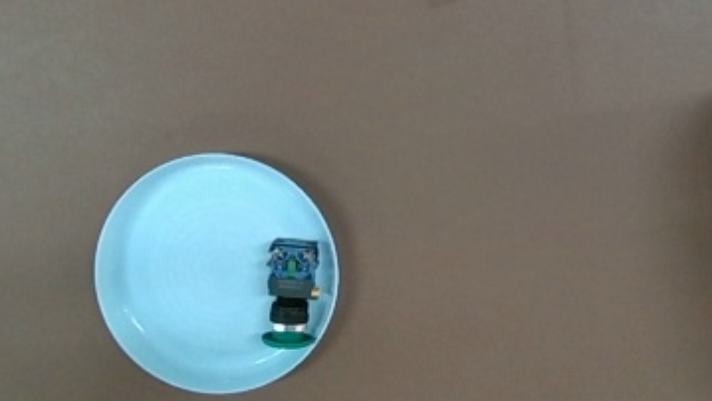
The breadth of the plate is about 18.5 centimetres.
